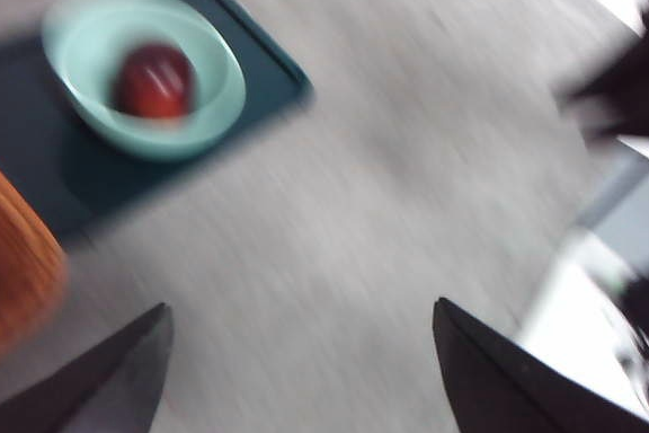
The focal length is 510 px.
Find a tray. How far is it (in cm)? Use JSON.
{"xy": [1, 90], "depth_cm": 36.0}
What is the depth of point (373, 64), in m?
0.527
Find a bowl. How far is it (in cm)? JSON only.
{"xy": [97, 23], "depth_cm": 37.2}
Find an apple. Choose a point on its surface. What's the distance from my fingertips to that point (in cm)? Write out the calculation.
Where the fingertips would meet: at (308, 315), depth ≈ 12.3 cm
Apple: at (154, 81), depth ≈ 35.3 cm
Ahead = object depth - fingertip depth = 35.3 - 12.3 = 23.0 cm
Right of the fingertips ≈ -10.4 cm
Down from the fingertips ≈ -10.6 cm
Distance = √(ahead² + right² + down²) = √(23.0² + (-10.4)² + (-10.6)²) = 27.4 cm
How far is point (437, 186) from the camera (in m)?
0.469
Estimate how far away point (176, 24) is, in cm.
39.6
